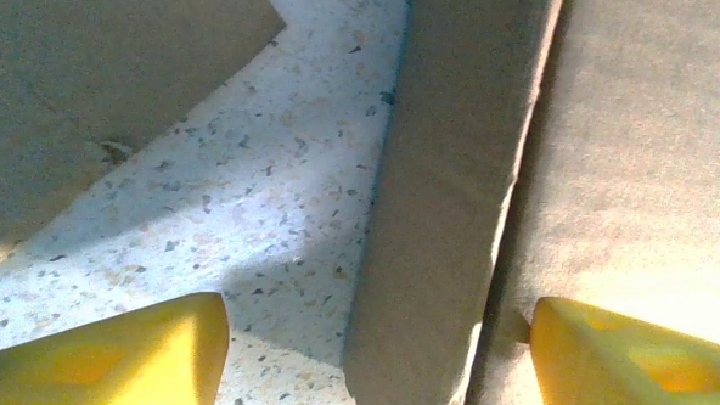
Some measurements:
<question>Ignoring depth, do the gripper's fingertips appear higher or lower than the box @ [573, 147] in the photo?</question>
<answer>Lower</answer>
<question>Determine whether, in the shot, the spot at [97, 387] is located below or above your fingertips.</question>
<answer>Below</answer>
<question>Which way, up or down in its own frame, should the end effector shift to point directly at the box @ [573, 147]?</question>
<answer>Up</answer>
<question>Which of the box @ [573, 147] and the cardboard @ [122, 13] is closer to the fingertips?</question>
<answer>The box</answer>
